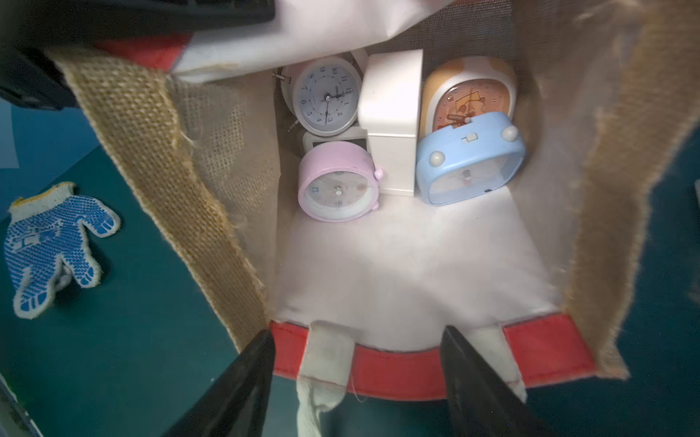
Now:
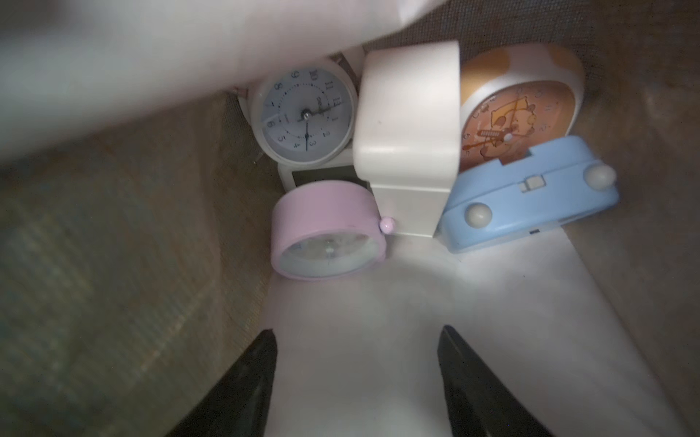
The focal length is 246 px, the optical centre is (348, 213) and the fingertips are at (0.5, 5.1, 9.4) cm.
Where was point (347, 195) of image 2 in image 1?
[353, 151]
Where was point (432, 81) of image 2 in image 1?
[407, 69]
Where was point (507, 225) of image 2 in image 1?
[454, 164]
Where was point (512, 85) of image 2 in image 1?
[465, 81]
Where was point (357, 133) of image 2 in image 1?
[359, 101]
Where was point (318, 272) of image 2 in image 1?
[329, 215]
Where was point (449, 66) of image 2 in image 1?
[417, 61]
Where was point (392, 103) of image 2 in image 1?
[382, 82]
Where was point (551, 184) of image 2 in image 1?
[481, 138]
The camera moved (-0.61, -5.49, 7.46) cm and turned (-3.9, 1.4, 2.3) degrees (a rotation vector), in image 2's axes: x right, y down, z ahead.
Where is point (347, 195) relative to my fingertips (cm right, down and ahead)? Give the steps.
Same point in image 1: (353, 151)
Lens distortion: small, but non-square pixels can throw off triangulation
Depth ~ 16.2 cm
Right of the camera = (x - centre x) * depth / focal length = (347 - 348) * 16.2 / 246 = -0.1 cm
Down from the camera = (y - centre y) * depth / focal length = (195 - 213) * 16.2 / 246 = -1.2 cm
From the fingertips = (right, down, depth) - fingertips = (-0.1, -1.2, 16.2) - (0.5, 5.1, 9.4) = (-0.6, -6.3, 6.8) cm
Between the fingers? no
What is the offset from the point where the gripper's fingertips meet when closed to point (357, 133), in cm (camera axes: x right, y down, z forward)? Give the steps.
Same point in image 1: (359, 101)
Lens distortion: small, but non-square pixels can throw off triangulation
Depth ~ 10.6 cm
Right of the camera ~ 0.4 cm
Down from the camera ~ -3.2 cm
From the fingertips = (right, down, depth) - fingertips = (0.4, -3.2, 10.6) - (0.5, 5.1, 9.4) = (-0.1, -8.3, 1.2) cm
Between the fingers? no
